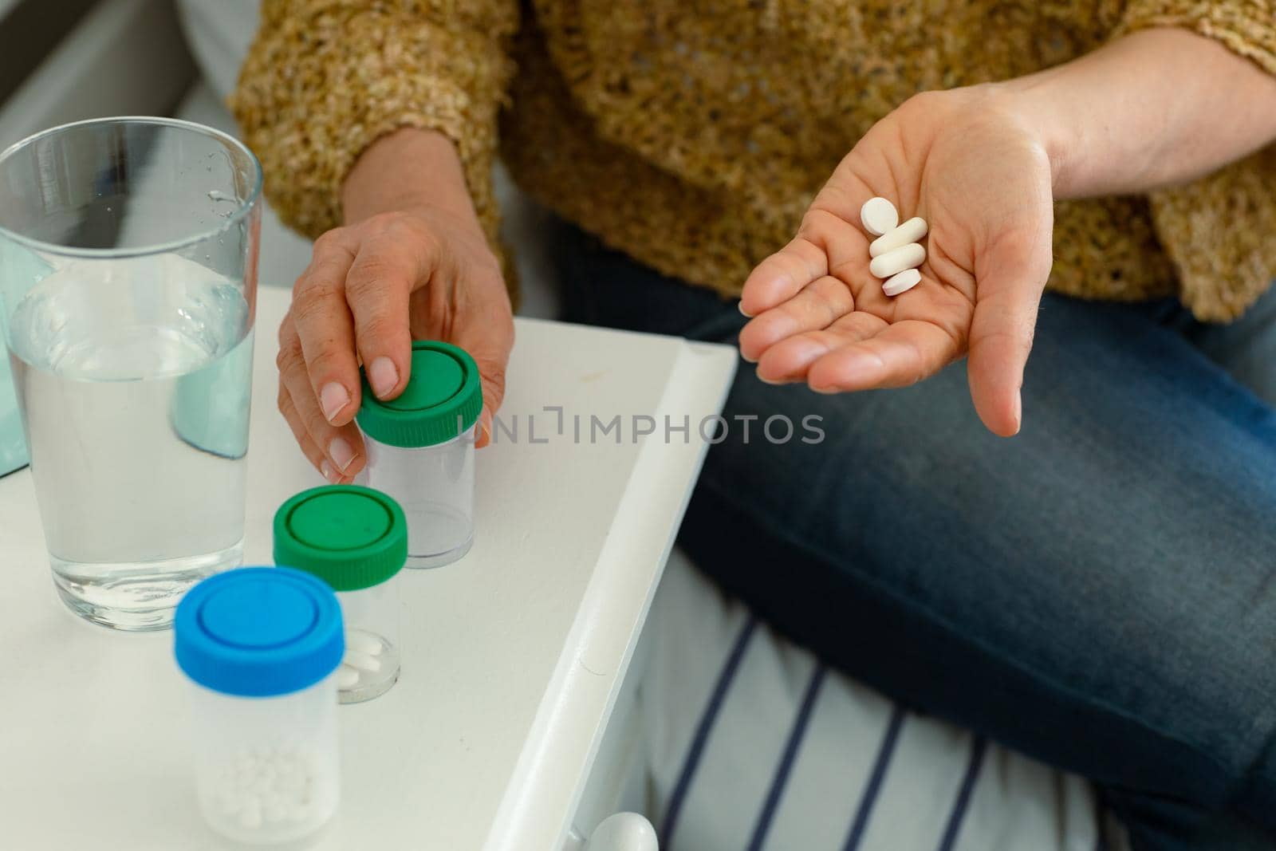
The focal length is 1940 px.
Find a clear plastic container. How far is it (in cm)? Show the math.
Position in the image: (429, 451)
Endpoints: (427, 340), (429, 565)
Apparent span = √((429 − 427)² + (565 − 340)²) = 225 px
Physical span ≈ 7.8 cm
Depth = focal length × physical span / apparent span = 1940 × 7.8 / 225 = 67.3 cm
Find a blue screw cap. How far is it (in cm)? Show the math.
Position in the image: (259, 632)
Endpoints: (174, 634), (341, 628)
Apparent span = √((341 − 174)² + (634 − 628)²) = 167 px
Physical span ≈ 4.5 cm
Depth = focal length × physical span / apparent span = 1940 × 4.5 / 167 = 52.3 cm
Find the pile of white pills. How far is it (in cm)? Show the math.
Position in the image: (272, 791)
Endpoints: (212, 797), (335, 789)
Apparent span = √((335 − 212)² + (797 − 789)²) = 123 px
Physical span ≈ 3.5 cm
Depth = focal length × physical span / apparent span = 1940 × 3.5 / 123 = 55.2 cm
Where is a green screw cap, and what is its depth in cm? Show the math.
Position in the image: (342, 536)
Endpoints: (274, 527), (406, 544)
Apparent span = √((406 − 274)² + (544 − 527)²) = 133 px
Physical span ≈ 3.9 cm
Depth = focal length × physical span / apparent span = 1940 × 3.9 / 133 = 56.9 cm
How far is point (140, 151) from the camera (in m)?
0.624
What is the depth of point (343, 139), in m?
0.869
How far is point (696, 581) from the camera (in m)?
0.978
